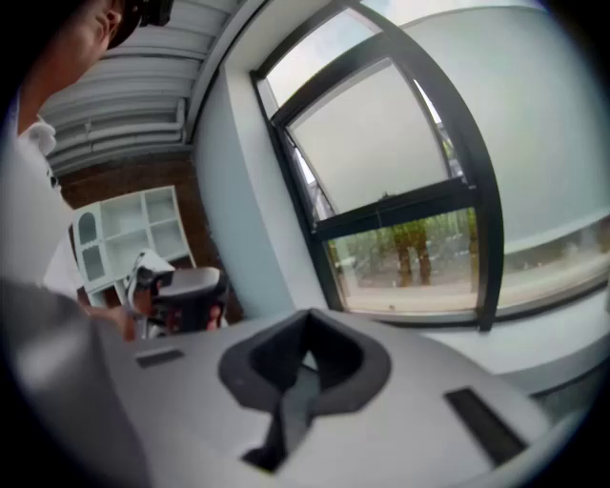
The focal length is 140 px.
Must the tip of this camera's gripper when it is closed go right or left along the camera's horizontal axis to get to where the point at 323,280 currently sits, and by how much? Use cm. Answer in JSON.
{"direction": "right", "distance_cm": 10.6}

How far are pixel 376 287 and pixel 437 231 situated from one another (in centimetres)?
59.3

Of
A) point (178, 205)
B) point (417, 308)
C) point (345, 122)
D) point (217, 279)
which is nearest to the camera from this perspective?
point (217, 279)

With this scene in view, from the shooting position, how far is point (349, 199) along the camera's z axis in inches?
39.37

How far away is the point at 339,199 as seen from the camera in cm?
103.8

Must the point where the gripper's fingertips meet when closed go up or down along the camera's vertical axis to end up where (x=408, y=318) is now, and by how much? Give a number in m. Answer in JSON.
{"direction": "down", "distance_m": 0.414}

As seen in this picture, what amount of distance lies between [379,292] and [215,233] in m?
1.645

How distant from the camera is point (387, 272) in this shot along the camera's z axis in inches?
36.92

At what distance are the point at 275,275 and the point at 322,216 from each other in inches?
21.90

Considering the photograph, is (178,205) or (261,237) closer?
(261,237)

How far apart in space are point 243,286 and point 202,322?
4.041 ft

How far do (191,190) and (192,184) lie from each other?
80 millimetres

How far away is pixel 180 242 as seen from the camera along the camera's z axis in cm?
103.7

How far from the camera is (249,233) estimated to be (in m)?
0.833

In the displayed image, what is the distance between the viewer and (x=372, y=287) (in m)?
1.039

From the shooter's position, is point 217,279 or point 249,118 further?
point 249,118

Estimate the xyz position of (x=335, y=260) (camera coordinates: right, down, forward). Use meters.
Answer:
(0.214, 0.159, 1.101)

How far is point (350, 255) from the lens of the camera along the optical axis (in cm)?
107.0

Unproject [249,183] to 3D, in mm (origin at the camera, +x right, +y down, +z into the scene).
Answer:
(-313, -300, 695)

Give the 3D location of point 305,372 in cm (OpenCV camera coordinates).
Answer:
(-2.5, 105.4, 90.5)

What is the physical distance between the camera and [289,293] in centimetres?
74.3

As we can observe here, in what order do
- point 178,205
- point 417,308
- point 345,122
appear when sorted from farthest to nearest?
1. point 178,205
2. point 417,308
3. point 345,122

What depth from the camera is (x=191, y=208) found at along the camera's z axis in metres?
1.335

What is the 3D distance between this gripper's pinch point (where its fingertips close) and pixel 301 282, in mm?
740

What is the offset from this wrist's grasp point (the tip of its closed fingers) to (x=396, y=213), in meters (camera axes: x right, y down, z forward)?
(0.395, -0.169, 0.460)

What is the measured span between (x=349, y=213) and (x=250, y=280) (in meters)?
0.879
